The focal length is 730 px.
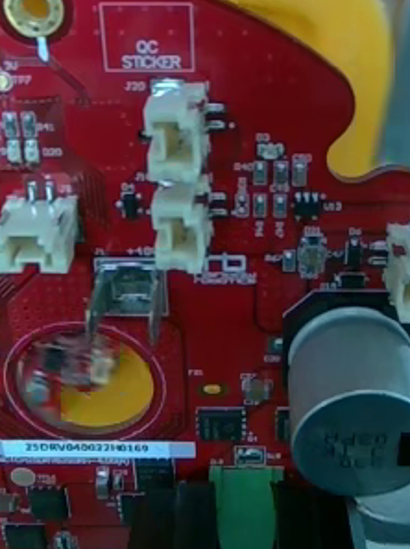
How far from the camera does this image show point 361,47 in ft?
0.474

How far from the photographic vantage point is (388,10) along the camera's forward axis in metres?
0.199

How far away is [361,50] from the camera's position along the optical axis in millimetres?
145

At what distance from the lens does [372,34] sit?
5.66 inches

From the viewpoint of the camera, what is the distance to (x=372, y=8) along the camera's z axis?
0.464 feet
